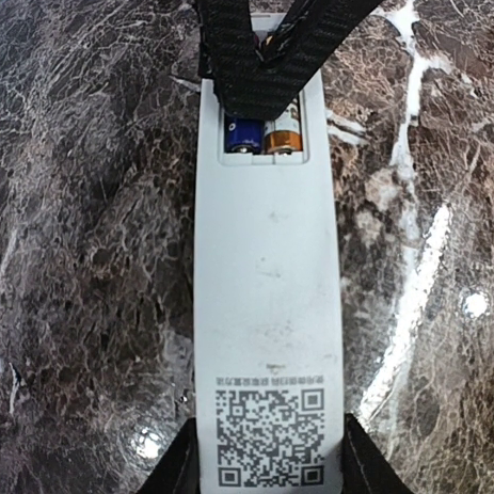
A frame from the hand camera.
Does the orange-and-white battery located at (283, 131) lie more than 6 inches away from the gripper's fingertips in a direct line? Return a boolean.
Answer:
False
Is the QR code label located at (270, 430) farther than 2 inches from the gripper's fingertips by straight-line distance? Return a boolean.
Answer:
False
